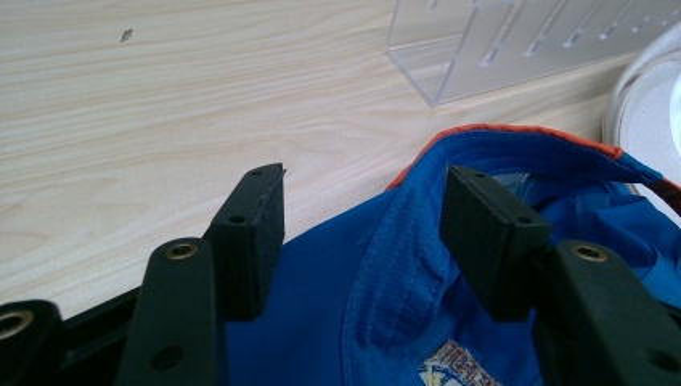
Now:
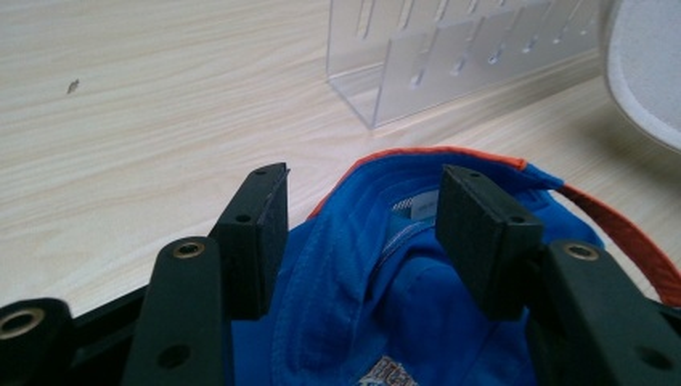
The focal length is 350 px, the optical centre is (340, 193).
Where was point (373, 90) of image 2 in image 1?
[437, 65]
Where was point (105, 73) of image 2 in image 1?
[159, 24]
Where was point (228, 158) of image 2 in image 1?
[286, 122]
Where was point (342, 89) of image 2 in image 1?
[403, 62]
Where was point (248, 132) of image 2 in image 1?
[305, 97]
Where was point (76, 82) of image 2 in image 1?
[129, 31]
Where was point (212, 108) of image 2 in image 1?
[269, 69]
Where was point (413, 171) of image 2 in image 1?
[493, 150]
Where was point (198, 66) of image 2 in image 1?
[253, 25]
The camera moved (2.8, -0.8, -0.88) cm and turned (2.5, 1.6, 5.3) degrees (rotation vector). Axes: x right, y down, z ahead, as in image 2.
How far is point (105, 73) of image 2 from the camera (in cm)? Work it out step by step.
Same point in image 1: (159, 24)
Lens distortion: small
Corrected for the turn = (159, 24) rotated by (-2.5, -1.6, -5.3) degrees = (136, 58)
Disparity in x = 136 − 105 = 31 px
Pixels from centre = 136 − 340 = -204 px
Depth = (focal length × move right − pixels from centre × move ahead) ÷ disparity = (350 × 2.8 − (-204) × (-0.88)) ÷ 31 = (980 − 179.52) ÷ 31 = 800.48 ÷ 31 = 25.8 cm
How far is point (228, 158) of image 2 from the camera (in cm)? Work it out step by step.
Same point in image 1: (286, 122)
Lens distortion: small
Corrected for the turn = (286, 122) rotated by (-2.5, -1.6, -5.3) degrees = (271, 143)
Disparity in x = 271 − 228 = 43 px
Pixels from centre = 271 − 340 = -69 px
Depth = (focal length × move right − pixels from centre × move ahead) ÷ disparity = (350 × 2.8 − (-69) × (-0.88)) ÷ 43 = (980 − 60.72) ÷ 43 = 919.28 ÷ 43 = 21.4 cm
